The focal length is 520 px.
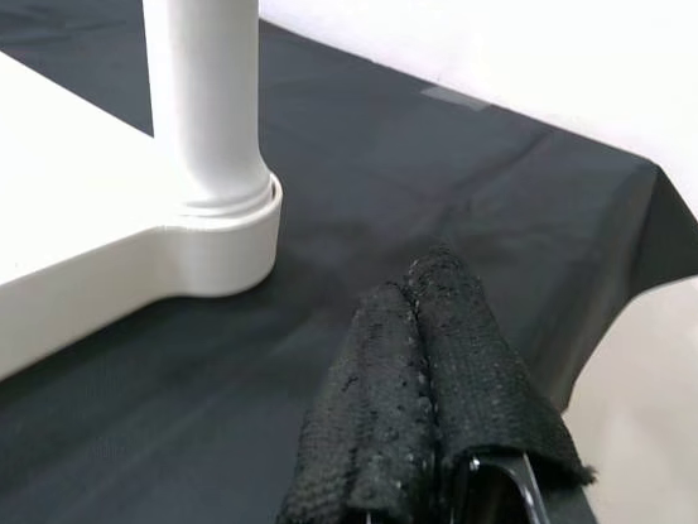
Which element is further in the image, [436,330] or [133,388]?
[133,388]

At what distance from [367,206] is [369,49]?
29.4 cm

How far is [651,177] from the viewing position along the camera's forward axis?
39.2 cm

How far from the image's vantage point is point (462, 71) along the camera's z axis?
1.592ft

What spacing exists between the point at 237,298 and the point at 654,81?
0.38 m

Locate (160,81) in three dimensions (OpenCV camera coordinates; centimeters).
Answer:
(-6.5, -6.2, 17.9)

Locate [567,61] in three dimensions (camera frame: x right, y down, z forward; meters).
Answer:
(0.188, -0.173, 0.431)

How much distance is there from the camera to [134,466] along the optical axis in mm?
165

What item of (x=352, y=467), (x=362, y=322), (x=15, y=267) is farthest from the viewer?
(x=15, y=267)

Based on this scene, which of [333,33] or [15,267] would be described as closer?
[15,267]

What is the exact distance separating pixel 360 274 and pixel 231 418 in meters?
0.10

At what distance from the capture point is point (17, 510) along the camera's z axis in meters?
0.15

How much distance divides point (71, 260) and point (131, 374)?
4.6cm

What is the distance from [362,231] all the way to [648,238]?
253 mm

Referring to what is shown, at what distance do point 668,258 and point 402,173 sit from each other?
0.779 ft

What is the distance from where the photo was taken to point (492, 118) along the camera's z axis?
45.0 cm

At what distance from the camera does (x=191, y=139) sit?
0.612ft

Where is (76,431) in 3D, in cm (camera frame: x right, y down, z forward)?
(-8.8, 5.5, 17.1)

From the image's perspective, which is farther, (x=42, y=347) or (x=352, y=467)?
(x=42, y=347)

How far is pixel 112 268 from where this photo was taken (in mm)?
189

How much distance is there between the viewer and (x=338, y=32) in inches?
21.30

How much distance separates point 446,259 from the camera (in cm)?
8.9

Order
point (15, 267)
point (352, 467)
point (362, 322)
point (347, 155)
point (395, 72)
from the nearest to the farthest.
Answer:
point (352, 467), point (362, 322), point (15, 267), point (347, 155), point (395, 72)
